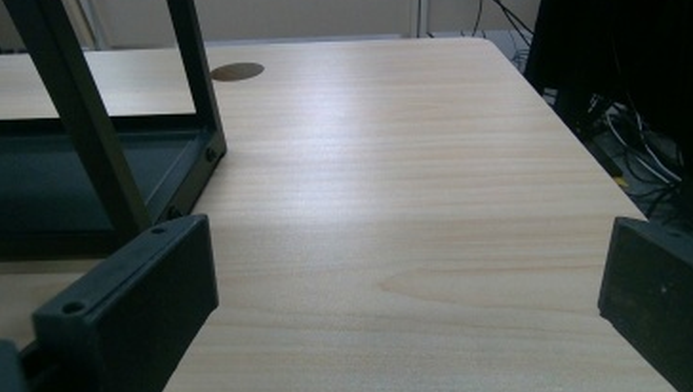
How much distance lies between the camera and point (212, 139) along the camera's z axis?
0.174 meters

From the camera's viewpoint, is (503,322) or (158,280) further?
(503,322)

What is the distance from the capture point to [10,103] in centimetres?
24.7

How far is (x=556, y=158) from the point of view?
0.172m

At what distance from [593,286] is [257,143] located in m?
0.146

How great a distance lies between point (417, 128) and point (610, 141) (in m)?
0.570

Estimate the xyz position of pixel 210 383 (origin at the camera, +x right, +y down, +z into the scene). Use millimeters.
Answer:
(-33, 45, 101)

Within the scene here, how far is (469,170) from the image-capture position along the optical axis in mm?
169

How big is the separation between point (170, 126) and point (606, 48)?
58.0cm

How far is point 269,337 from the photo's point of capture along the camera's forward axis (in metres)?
0.111

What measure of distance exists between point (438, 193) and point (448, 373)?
74mm

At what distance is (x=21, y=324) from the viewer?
119mm

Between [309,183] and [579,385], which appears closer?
[579,385]

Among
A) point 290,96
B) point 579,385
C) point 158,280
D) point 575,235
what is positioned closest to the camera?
point 158,280

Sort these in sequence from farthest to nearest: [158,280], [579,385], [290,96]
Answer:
[290,96] → [579,385] → [158,280]

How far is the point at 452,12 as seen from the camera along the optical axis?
0.802 metres

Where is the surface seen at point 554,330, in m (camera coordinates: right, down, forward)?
(0.055, 0.036, 0.107)

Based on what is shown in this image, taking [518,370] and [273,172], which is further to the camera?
[273,172]

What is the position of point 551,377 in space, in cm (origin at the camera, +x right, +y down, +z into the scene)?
(4.9, 4.4, 9.6)

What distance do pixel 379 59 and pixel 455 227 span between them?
0.559 ft

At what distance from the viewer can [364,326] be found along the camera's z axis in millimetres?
112

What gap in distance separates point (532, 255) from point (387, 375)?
62mm

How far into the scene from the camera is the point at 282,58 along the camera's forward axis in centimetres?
28.9
